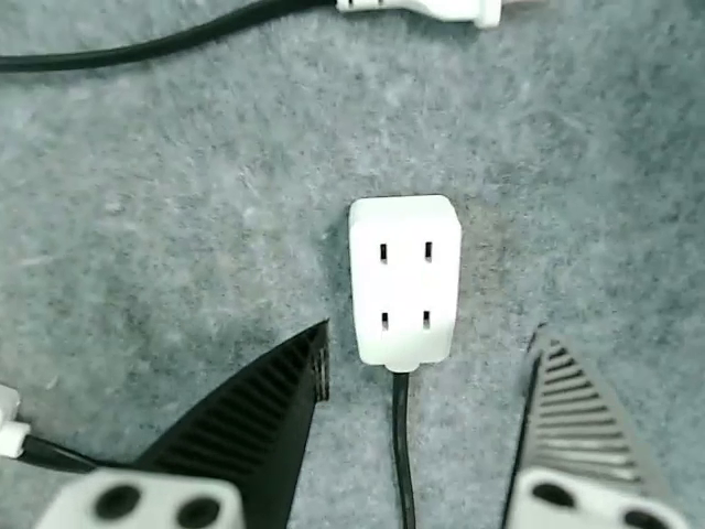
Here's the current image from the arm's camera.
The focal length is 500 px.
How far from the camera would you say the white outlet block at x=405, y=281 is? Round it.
5 inches.
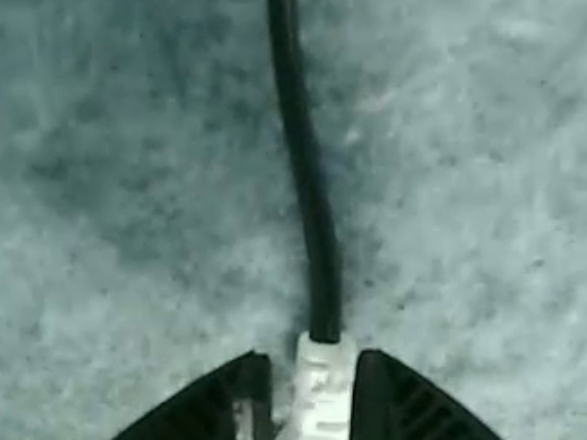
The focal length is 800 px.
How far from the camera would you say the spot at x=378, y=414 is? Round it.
4 inches.
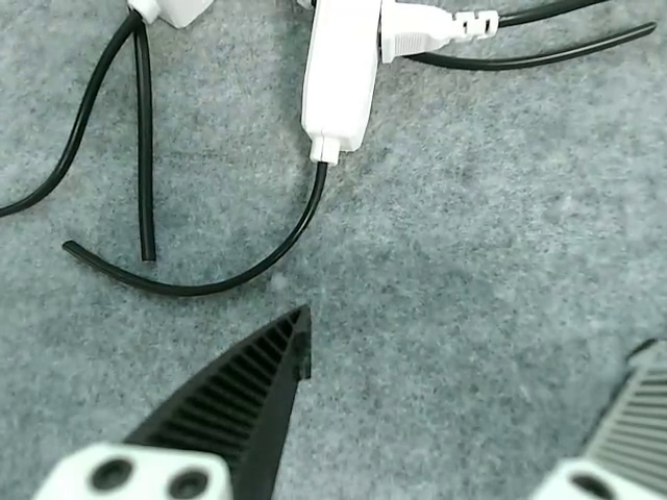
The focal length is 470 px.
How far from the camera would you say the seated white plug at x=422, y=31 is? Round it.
6 inches.
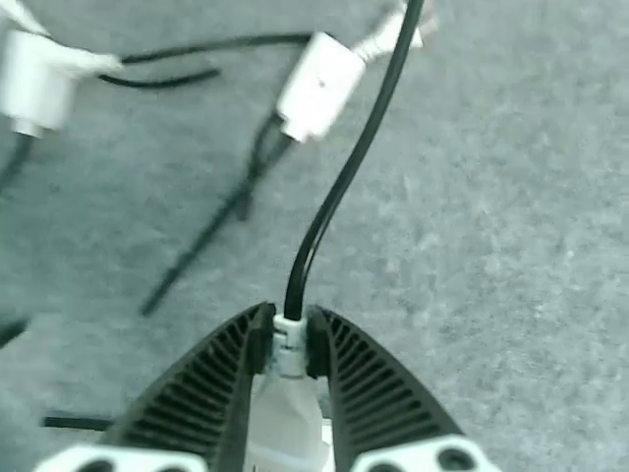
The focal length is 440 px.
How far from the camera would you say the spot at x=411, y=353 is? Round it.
9 inches.
